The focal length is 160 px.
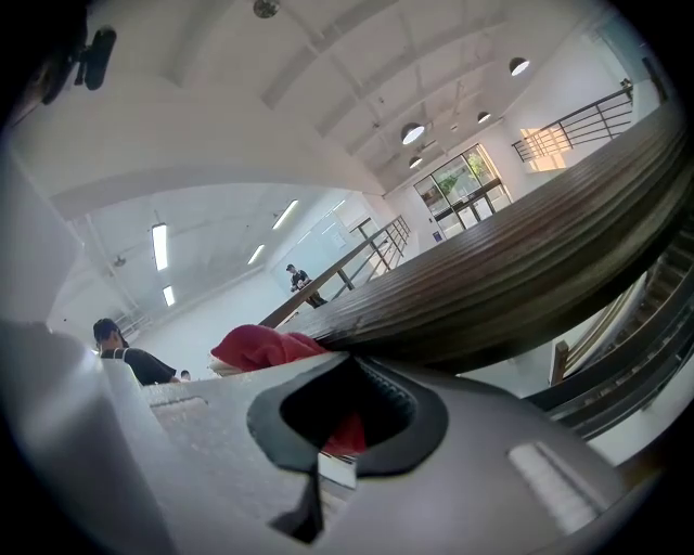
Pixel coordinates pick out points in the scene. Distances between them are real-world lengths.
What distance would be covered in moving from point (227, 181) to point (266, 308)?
602.3 centimetres

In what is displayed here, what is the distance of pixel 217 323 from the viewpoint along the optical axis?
4.477 meters

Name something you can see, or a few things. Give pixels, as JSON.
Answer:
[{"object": "glass doors", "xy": [466, 185]}]

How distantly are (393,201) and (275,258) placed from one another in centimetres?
554.8

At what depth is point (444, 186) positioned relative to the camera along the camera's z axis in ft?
19.415

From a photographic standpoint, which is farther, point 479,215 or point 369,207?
point 479,215

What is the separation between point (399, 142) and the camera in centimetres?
496.1

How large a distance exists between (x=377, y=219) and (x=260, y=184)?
3178mm

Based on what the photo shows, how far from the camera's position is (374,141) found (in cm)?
423.8

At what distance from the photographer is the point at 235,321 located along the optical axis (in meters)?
5.001

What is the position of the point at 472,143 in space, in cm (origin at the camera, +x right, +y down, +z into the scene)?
(482.1, -520.9, 466.6)

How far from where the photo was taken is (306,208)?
16.917 ft

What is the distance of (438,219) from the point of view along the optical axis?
6483 mm

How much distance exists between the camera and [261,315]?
19.105ft

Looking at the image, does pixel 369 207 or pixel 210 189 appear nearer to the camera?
pixel 210 189

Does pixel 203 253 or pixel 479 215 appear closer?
pixel 203 253

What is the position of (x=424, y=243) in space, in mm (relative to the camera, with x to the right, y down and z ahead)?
(3213, -1311, 6908)

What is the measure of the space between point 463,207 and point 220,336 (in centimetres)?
1049.1
